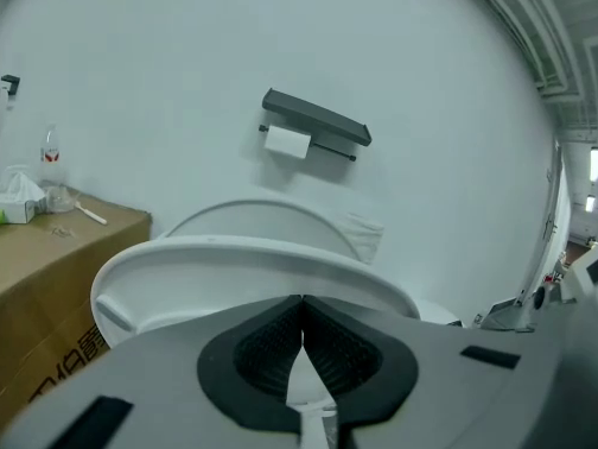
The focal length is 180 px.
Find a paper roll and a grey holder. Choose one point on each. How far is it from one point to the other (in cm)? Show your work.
Paper roll: pixel (286, 140), depth ≈ 41.4 cm
Grey holder: pixel (316, 121), depth ≈ 39.5 cm
Difference in the image plane ≈ 8.1 cm
Depth difference = 41.4 - 39.5 = 1.9 cm
Distance = sqrt(difference in the image plane^2 + depth difference^2) = sqrt(8.1^2 + 1.9^2) = 8.3 cm
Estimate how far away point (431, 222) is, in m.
0.612
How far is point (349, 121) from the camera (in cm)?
45.7
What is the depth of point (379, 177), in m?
0.541
